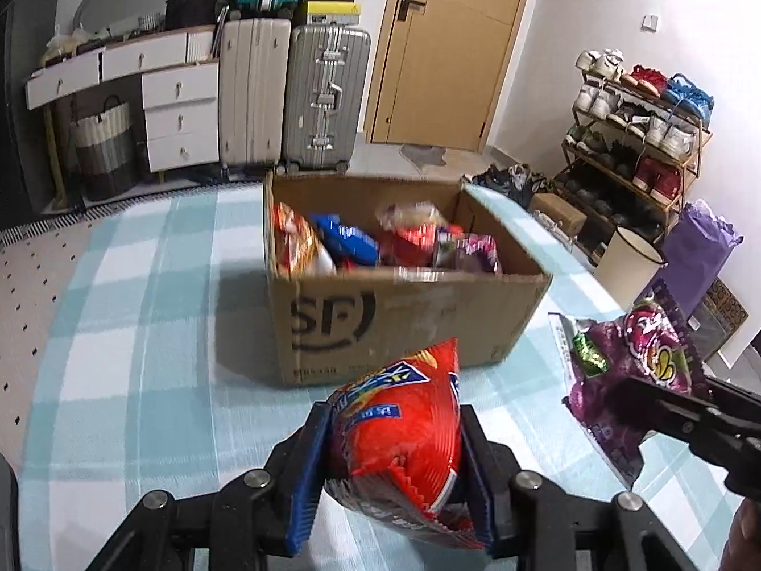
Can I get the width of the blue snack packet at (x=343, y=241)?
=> 29 mm
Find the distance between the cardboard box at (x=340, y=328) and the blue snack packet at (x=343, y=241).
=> 85 mm
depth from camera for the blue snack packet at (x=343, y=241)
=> 269 mm
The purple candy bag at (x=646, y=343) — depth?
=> 138 mm
